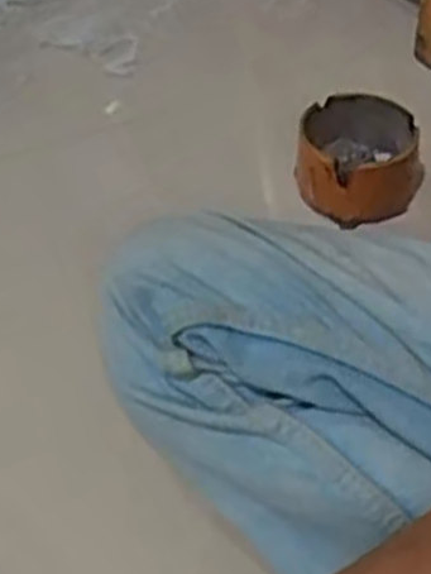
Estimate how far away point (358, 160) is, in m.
0.632
